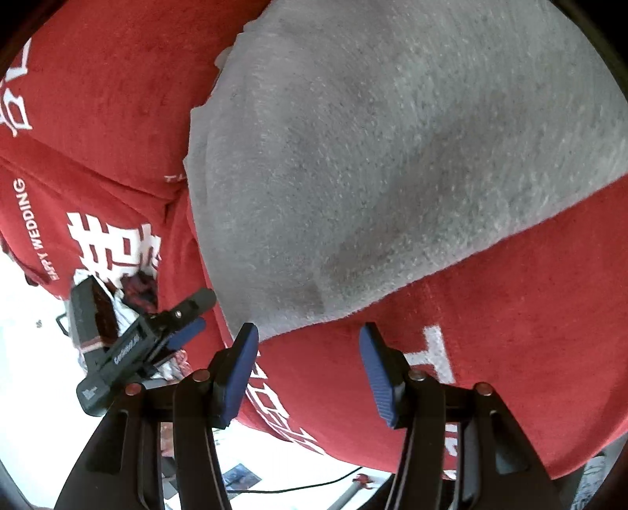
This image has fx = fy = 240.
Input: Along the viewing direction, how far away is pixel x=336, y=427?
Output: 7.0 inches
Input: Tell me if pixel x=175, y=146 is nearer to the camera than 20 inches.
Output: yep
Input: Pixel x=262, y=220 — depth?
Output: 6.5 inches
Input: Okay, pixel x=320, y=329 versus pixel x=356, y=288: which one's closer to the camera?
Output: pixel x=356, y=288
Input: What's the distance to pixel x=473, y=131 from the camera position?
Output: 2.6 inches
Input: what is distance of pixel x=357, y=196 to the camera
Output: 4.4 inches
